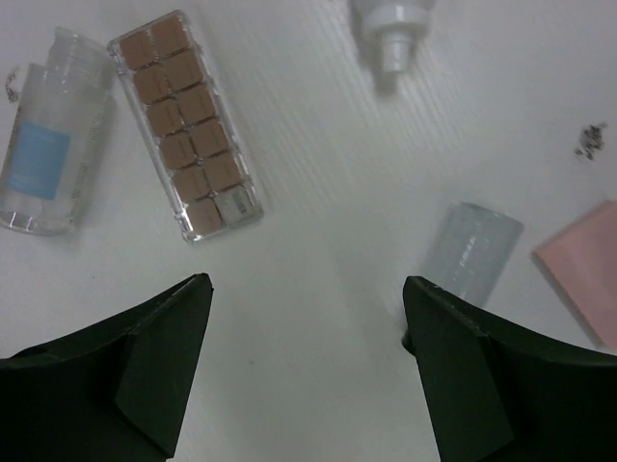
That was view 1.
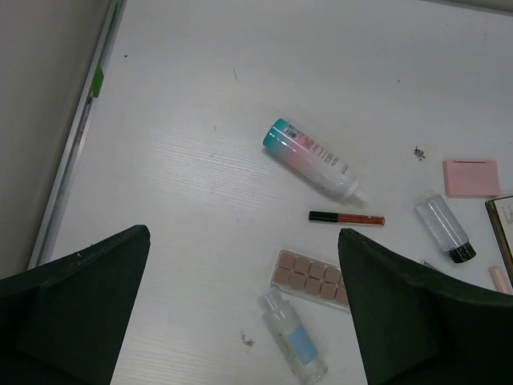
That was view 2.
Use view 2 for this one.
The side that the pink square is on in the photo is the right.
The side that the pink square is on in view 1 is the right.
